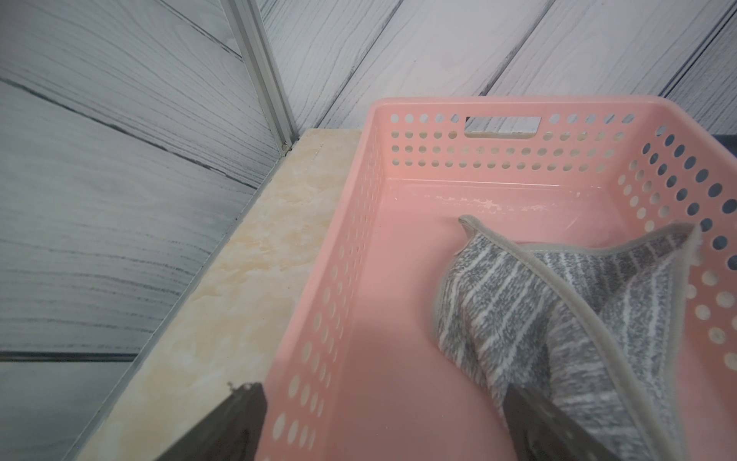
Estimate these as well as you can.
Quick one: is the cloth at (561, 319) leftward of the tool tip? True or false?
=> false
